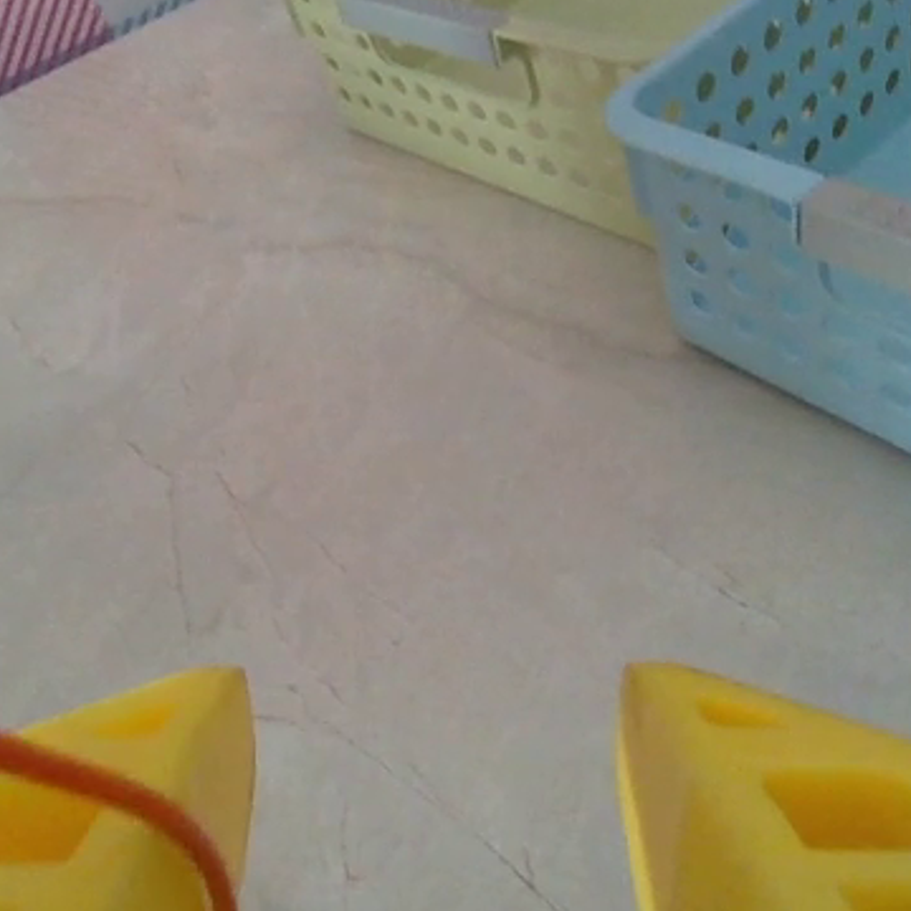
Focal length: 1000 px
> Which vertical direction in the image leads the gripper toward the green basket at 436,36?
up
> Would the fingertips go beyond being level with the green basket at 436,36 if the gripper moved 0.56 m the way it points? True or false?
true
